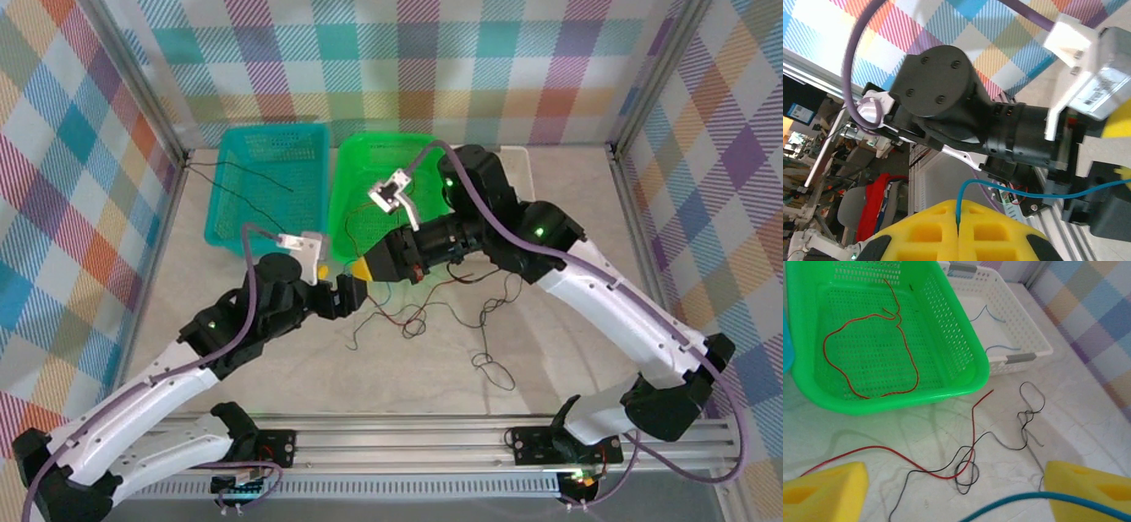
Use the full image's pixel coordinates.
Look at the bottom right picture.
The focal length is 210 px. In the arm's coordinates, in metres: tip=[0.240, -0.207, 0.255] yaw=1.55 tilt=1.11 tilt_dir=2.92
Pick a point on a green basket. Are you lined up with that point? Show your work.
Green basket: pixel (946, 332)
Going straight down, the gripper lands at: (887, 520)
Offset right in the picture ≈ 0.053 m
Offset up in the picture ≈ 0.312 m
Picture right, in the arm's axes = (cos(yaw), sin(yaw)) = (cos(1.55), sin(1.55)) = (0.021, 1.000)
Picture up, in the arm's axes = (-sin(yaw), cos(yaw)) = (-1.000, 0.021)
Move = offset right × picture right + offset up × picture up = 0.053 × (0.021, 1.000) + 0.312 × (-1.000, 0.021) = (-0.311, 0.060) m
Goal = tip + move = (0.240, -0.207) + (-0.311, 0.060) = (-0.071, -0.147) m
Length of the move = √((-0.311)² + 0.060²) = 0.317 m
Lined up (within 0.02 m)? 0.317 ≥ 0.02, so no
